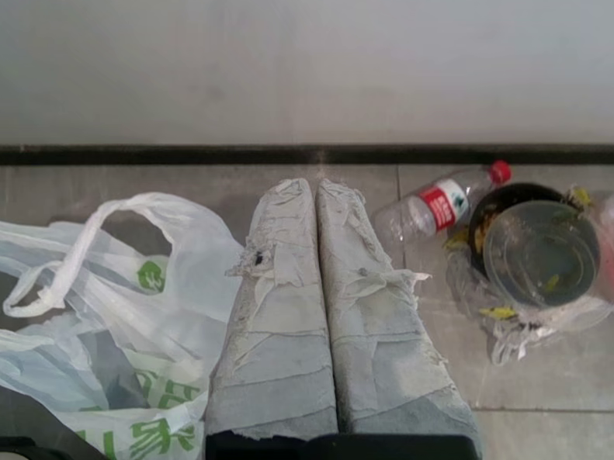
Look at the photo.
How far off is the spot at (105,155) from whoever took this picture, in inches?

approximately 30 inches

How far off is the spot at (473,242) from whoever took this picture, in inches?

approximately 27 inches

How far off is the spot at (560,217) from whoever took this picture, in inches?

approximately 26 inches

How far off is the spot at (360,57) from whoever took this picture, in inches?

approximately 23 inches

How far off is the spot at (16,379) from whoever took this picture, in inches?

approximately 13 inches

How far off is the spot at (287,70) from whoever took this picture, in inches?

approximately 24 inches

